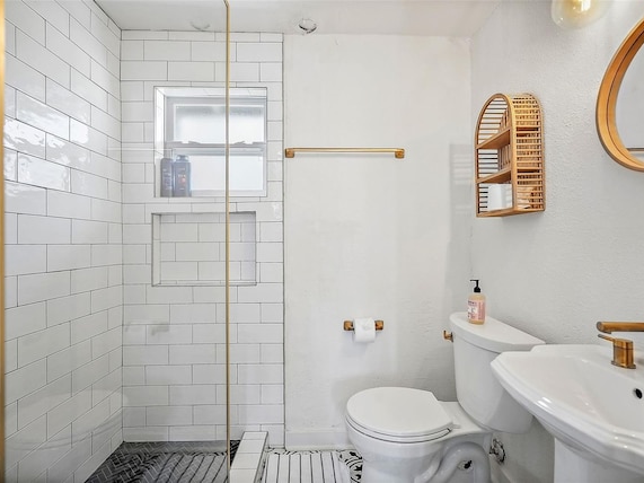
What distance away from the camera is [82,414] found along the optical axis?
1142 millimetres

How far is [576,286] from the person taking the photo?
3.76 ft

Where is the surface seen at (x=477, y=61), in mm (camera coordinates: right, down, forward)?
(801, -925, 1832)

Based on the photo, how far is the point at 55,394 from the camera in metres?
1.04

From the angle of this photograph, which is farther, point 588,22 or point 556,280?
point 556,280

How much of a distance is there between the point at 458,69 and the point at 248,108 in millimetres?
1145

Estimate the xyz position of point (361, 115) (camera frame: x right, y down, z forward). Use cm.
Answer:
(21, -67, 191)

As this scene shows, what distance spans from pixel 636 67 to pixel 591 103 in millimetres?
156

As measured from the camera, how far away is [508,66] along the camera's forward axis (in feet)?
5.03

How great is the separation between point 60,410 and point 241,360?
35.6 inches

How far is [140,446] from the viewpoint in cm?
134

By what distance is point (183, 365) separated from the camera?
5.00ft

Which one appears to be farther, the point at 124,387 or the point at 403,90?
the point at 403,90

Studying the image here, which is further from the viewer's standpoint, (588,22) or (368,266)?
(368,266)

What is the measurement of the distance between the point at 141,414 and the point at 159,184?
895 mm

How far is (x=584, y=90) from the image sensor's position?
3.59 ft

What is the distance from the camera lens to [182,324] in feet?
5.01

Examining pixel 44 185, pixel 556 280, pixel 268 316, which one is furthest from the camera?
pixel 268 316

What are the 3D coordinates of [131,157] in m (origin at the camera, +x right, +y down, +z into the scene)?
(-0.69, -0.31, 1.33)

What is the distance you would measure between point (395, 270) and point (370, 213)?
329mm

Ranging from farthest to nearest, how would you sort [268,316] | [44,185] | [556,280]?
[268,316], [556,280], [44,185]

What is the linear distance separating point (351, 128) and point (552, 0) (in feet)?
3.17

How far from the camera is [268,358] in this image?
1897 millimetres
